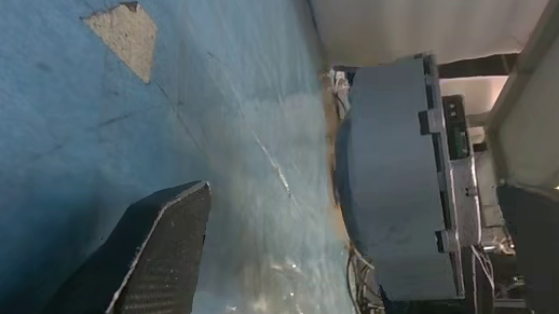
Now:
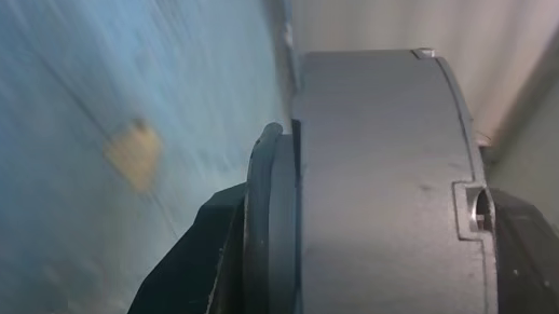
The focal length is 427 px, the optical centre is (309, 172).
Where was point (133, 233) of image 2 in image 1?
[140, 123]
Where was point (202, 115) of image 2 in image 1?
[206, 18]
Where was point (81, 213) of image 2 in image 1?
[74, 88]
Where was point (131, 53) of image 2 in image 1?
out of view
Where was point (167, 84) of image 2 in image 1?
out of view
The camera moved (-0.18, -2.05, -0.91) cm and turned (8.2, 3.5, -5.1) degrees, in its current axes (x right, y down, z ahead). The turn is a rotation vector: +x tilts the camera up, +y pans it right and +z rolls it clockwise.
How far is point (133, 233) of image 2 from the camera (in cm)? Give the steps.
Same point in image 1: (140, 123)
Lens distortion: small
With the camera's turn undone = (140, 123) rotated by (-8.2, -3.5, 5.1) degrees = (113, 168)
Parallax in y = 168 - 233 = -65 px
Pixels from centre = 168 - 172 = -4 px
Depth = (focal length × move down - pixels from centre × move ahead) / parallax = (427 × (-2.05) - (-4) × (-0.91)) / (-65) = (-875.35 - 3.64) / (-65) = -878.99 / (-65) = 13.5 cm
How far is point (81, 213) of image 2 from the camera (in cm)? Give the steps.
Same point in image 1: (74, 88)
Lens distortion: small
With the camera's turn undone = (74, 88) rotated by (-8.2, -3.5, 5.1) degrees = (50, 126)
Parallax in y = 126 - 213 = -87 px
Pixels from centre = 126 - 172 = -46 px
Depth = (focal length × move down - pixels from centre × move ahead) / parallax = (427 × (-2.05) - (-46) × (-0.91)) / (-87) = (-875.35 - 41.86) / (-87) = -917.21 / (-87) = 10.5 cm
